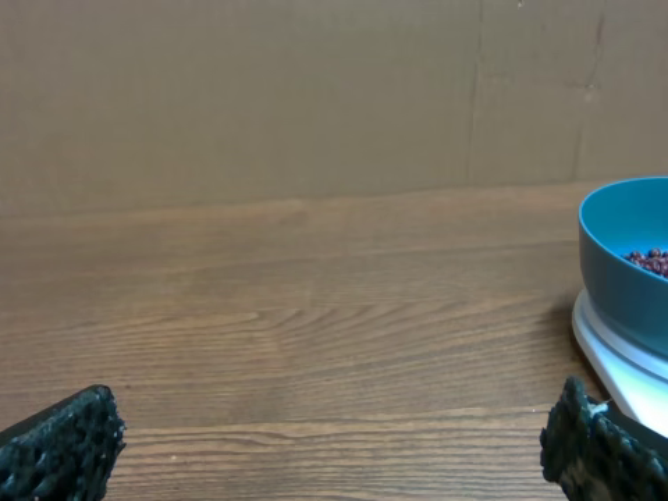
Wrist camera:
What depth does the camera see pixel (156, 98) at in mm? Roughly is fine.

About 565 millimetres

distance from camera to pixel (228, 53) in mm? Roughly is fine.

About 539 millimetres

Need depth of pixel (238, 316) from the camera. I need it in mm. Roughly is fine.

About 404 millimetres

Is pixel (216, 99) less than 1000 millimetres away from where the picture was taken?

Yep

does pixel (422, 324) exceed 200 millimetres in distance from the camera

Yep

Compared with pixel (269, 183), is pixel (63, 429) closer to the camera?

Yep

